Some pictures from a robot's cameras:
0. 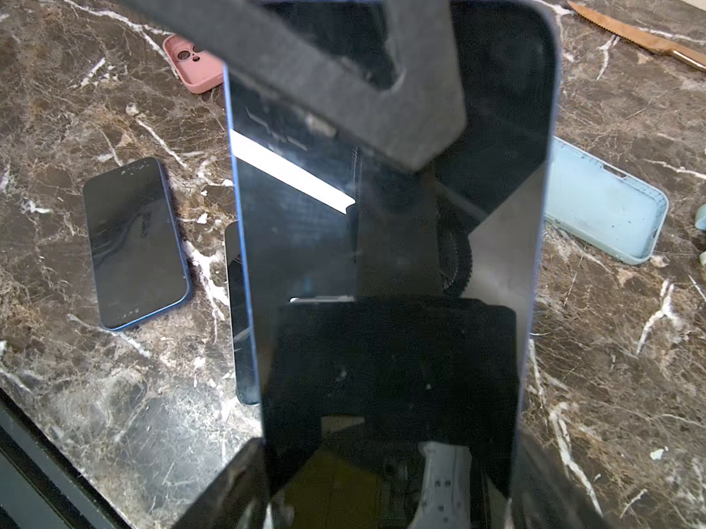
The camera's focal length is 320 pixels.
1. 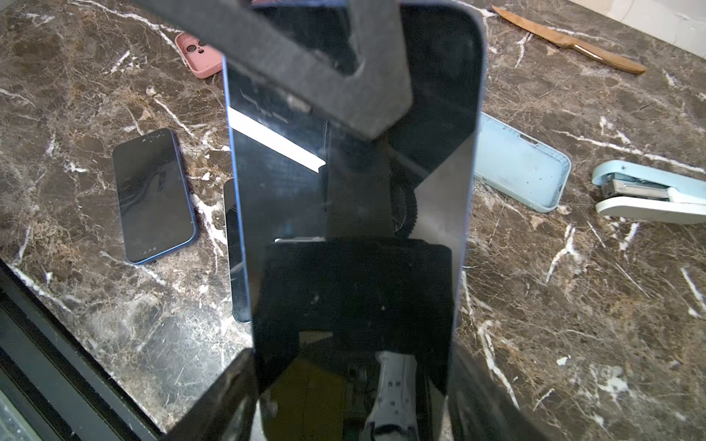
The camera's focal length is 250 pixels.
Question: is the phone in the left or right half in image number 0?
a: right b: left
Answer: b: left

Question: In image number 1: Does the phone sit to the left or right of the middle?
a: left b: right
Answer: a: left

